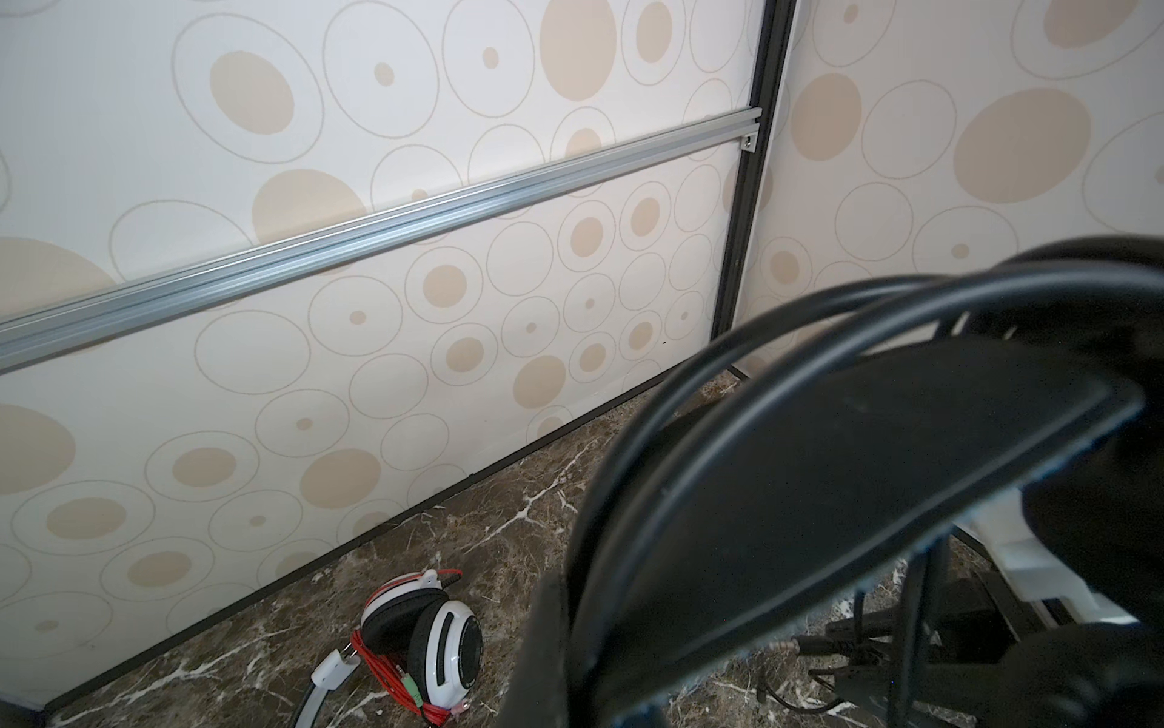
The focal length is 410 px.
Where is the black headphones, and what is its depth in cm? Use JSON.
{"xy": [418, 625], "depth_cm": 8.3}
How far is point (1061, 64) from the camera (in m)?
0.39
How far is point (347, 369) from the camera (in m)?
0.53
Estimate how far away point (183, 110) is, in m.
0.34
